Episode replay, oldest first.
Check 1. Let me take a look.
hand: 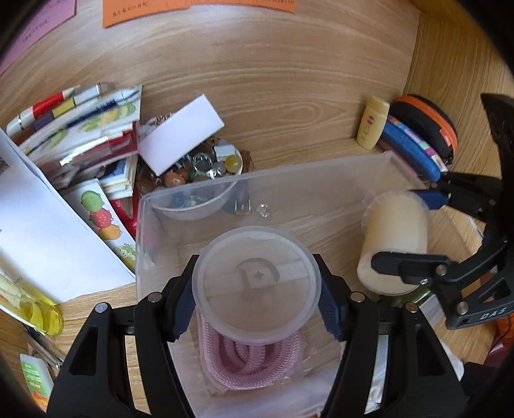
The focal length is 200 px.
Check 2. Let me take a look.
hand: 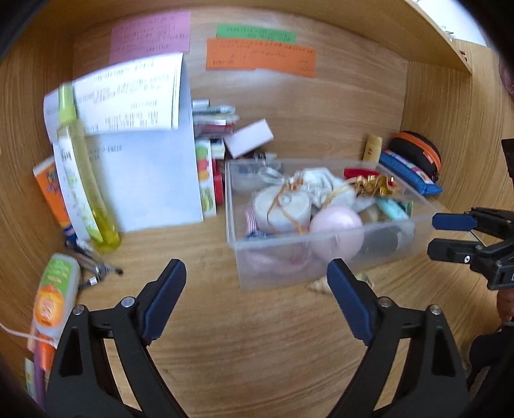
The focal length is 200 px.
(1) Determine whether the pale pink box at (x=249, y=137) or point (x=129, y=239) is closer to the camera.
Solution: point (x=129, y=239)
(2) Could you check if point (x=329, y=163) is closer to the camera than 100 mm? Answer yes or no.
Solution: No
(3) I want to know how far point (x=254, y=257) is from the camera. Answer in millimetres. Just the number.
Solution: 151
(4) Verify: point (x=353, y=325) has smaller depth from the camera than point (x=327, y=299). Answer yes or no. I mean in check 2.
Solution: Yes
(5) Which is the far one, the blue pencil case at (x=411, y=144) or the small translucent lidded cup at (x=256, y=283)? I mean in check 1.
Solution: blue pencil case
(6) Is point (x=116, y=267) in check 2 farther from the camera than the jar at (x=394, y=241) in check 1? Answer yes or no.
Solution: Yes
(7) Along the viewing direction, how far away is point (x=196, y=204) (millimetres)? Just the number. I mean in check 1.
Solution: 157
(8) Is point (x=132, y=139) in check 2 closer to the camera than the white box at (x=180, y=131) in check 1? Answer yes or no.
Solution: No
